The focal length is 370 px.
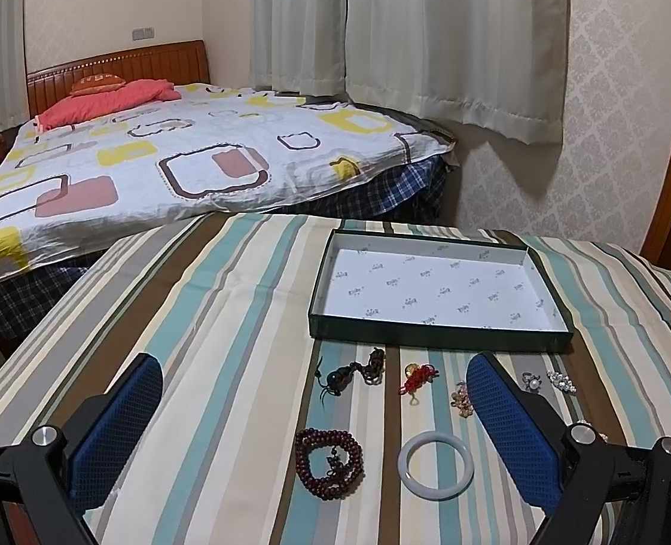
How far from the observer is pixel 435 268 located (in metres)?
0.56

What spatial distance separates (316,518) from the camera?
0.25m

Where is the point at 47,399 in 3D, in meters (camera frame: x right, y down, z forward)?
(-0.320, 0.149, 0.301)

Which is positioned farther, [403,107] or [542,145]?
[403,107]

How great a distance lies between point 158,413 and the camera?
316 mm

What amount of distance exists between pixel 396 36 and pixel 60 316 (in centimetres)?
122.2

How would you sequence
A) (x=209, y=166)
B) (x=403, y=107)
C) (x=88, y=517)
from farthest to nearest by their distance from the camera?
(x=403, y=107) → (x=209, y=166) → (x=88, y=517)

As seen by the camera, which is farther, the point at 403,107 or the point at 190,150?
the point at 403,107

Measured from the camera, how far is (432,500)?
260 millimetres

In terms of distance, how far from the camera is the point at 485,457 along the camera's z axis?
0.29m

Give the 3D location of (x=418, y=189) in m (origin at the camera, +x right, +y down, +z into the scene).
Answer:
(0.245, -0.240, 1.035)

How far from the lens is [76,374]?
339 mm

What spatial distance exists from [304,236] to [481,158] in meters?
0.80

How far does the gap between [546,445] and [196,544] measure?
0.27 m

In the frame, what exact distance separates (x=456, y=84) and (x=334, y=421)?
1.06 metres

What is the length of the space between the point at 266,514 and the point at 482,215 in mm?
1180

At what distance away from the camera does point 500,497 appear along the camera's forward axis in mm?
255

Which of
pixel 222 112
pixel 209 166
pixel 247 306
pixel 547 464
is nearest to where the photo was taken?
pixel 547 464

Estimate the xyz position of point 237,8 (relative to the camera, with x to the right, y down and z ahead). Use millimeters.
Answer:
(-623, -1730, 1899)

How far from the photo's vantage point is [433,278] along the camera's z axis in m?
0.53

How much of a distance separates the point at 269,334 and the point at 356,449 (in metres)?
0.18

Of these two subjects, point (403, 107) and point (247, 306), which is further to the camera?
point (403, 107)

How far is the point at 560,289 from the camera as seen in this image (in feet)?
1.67
